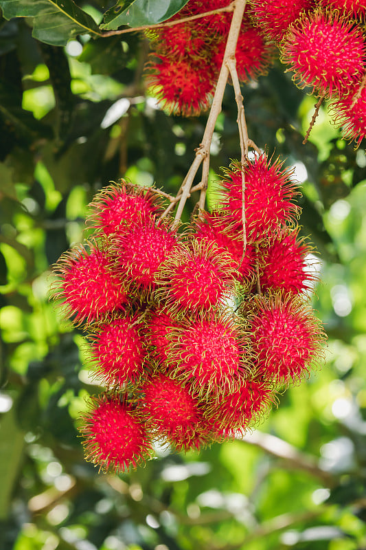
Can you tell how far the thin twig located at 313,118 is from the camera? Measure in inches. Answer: 19.7 in
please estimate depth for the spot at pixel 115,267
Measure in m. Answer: 0.509 m
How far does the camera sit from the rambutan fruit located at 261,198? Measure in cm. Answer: 49.8 cm
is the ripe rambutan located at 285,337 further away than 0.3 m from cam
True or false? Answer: true
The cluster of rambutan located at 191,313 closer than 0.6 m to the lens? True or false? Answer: true
